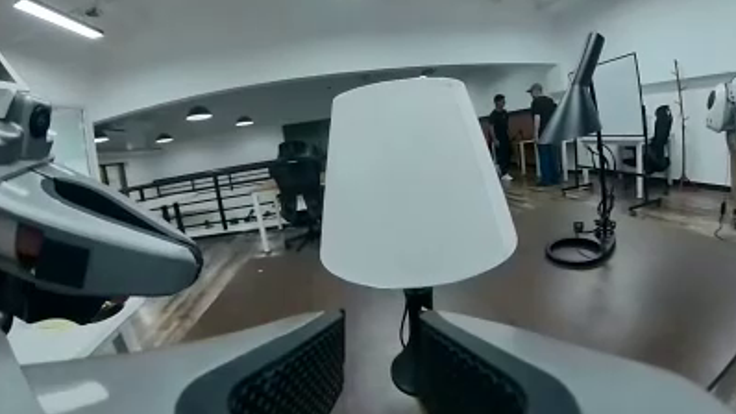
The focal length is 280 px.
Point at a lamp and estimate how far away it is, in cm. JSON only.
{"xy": [415, 180], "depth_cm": 22.5}
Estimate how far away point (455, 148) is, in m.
0.230
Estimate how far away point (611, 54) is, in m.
3.166
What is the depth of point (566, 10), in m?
3.651
